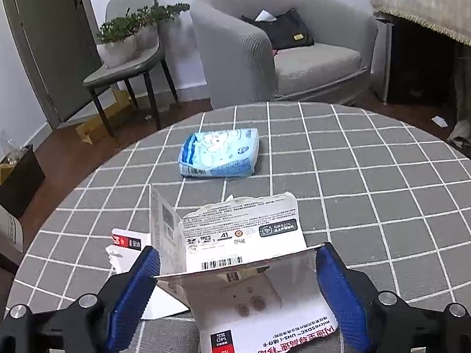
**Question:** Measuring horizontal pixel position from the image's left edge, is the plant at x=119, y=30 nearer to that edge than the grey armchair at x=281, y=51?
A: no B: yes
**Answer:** B

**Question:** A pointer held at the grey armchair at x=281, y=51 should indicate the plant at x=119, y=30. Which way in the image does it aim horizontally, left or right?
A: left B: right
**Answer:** A

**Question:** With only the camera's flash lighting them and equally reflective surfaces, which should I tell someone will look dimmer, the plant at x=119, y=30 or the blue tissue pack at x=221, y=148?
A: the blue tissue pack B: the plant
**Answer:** B

